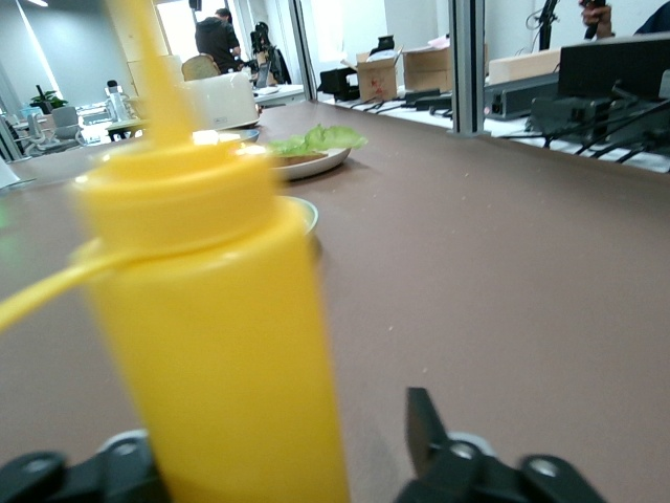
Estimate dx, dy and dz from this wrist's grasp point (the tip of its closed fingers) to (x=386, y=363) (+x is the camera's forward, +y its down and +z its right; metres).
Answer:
(0.070, 0.004, 0.039)

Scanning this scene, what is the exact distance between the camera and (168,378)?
6.6 cm

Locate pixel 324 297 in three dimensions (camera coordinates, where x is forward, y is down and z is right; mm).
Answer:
(311, 34, -10)

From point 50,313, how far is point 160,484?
343 mm

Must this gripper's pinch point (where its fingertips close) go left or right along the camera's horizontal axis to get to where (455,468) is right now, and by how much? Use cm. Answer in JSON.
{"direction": "right", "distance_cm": 4.1}

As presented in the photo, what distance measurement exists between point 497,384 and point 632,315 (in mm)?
101

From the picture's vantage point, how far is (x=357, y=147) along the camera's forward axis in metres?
0.633

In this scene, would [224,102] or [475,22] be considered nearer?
[475,22]

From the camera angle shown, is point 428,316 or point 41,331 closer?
point 428,316

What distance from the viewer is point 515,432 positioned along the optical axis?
181mm

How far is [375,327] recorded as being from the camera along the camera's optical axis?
0.267 m

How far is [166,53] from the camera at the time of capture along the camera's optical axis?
68mm

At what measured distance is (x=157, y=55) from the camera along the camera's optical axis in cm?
6.6

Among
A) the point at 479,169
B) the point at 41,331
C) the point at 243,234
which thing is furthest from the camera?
the point at 479,169

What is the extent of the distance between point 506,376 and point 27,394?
294 mm

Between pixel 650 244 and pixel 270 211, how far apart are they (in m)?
0.346

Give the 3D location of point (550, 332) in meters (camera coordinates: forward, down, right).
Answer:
(0.236, 0.047, 0.124)

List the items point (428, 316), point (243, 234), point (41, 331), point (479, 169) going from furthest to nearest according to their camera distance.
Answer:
point (479, 169)
point (41, 331)
point (428, 316)
point (243, 234)

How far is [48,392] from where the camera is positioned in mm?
259

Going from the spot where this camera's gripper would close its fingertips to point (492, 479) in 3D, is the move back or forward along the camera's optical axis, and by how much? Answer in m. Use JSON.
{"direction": "back", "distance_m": 0.061}

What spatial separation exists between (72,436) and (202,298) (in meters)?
0.226

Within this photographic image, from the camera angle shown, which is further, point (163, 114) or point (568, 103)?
point (568, 103)

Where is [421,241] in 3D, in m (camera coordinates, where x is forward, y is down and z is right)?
(0.369, -0.011, 0.076)

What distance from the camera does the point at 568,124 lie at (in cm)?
60.2

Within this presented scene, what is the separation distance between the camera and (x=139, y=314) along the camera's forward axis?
0.061 m

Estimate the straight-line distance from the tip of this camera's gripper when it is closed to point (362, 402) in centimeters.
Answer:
5.5

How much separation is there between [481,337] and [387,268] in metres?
0.110
